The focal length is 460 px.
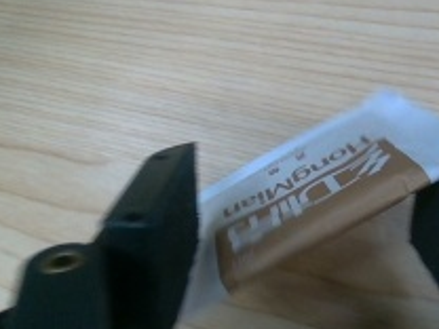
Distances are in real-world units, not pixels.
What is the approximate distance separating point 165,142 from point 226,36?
46 mm

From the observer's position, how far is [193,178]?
95 mm

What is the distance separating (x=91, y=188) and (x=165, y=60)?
5.1 centimetres

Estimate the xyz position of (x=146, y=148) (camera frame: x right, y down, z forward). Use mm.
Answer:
(-22, -5, 144)

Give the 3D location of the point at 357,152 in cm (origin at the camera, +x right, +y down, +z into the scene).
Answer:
(2.8, -0.2, 9.1)

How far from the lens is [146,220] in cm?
7.1

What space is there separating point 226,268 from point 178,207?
0.048 ft

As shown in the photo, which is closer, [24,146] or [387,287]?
[387,287]

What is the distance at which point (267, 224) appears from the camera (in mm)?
88

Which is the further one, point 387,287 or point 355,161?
point 387,287

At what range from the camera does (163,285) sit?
0.075m

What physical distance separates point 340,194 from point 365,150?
1.3cm

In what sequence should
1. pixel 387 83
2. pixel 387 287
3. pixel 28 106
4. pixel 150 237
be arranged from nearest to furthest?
pixel 150 237 < pixel 387 287 < pixel 387 83 < pixel 28 106

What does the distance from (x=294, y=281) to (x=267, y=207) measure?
34 mm

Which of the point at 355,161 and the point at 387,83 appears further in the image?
the point at 387,83

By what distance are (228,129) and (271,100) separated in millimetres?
17

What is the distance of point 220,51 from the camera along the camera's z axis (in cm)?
15.8

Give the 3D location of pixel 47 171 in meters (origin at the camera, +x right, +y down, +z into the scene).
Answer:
(-0.052, 0.002, 0.146)

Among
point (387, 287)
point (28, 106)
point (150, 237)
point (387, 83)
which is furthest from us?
point (28, 106)

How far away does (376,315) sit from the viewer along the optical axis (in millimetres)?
109

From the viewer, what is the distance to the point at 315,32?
155 millimetres

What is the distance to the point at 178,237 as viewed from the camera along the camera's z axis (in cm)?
8.3

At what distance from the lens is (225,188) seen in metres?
0.112
